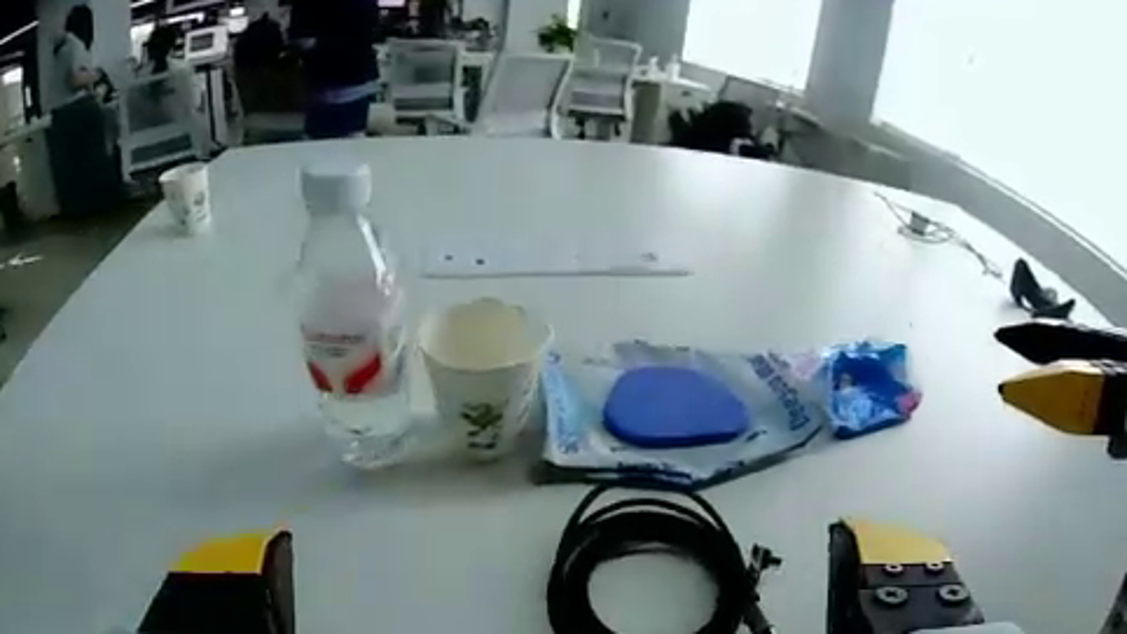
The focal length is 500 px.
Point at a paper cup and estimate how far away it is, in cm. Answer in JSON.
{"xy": [485, 345], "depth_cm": 29.4}
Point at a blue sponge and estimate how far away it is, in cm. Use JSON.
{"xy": [662, 408], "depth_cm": 33.6}
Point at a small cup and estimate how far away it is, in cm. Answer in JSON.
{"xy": [183, 181], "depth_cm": 48.1}
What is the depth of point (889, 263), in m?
0.69
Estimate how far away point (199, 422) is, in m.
0.28
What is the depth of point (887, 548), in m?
0.08
